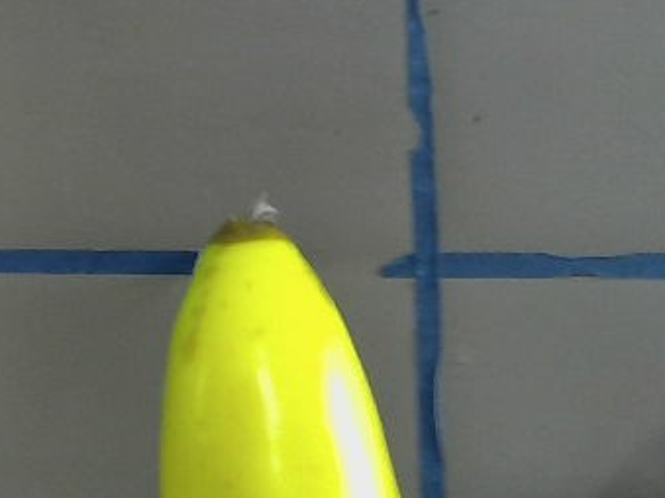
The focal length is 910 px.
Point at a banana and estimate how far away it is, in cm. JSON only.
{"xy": [279, 495], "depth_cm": 12.7}
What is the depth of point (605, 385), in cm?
34.3
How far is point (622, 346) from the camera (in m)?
0.34
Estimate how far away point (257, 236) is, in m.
0.16
